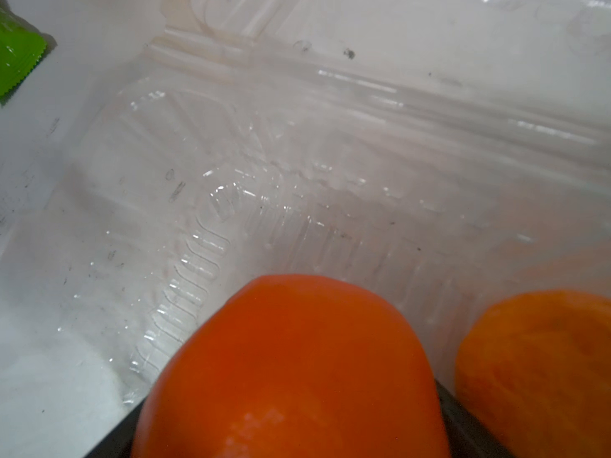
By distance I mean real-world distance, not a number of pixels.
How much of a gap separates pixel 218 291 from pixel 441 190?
10.8cm

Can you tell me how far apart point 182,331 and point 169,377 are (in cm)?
7.1

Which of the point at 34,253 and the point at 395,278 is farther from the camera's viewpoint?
the point at 34,253

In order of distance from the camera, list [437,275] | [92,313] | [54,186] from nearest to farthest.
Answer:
[437,275] < [92,313] < [54,186]

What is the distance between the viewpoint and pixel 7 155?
16.7 cm

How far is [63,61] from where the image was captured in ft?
0.577

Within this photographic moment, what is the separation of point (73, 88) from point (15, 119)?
44 mm

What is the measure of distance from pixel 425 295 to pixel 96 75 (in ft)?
0.711

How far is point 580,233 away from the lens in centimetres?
11.0

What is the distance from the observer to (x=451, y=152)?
124 millimetres

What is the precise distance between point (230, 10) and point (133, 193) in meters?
0.112

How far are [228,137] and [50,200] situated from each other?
0.109m

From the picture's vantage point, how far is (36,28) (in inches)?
7.35

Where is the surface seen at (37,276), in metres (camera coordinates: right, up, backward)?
(-0.144, -0.024, -0.146)

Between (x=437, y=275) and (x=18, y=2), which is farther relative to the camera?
(x=18, y=2)

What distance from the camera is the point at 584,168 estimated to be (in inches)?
4.51

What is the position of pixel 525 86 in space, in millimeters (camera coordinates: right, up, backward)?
(96, 58, -125)

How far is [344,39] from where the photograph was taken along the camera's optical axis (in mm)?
145

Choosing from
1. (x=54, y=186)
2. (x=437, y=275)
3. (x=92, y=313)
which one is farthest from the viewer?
(x=54, y=186)

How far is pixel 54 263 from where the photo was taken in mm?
146

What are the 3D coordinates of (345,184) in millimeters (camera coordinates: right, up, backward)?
(18, 19, -129)

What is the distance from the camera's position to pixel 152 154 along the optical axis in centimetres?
15.0

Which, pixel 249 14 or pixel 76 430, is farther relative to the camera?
pixel 249 14
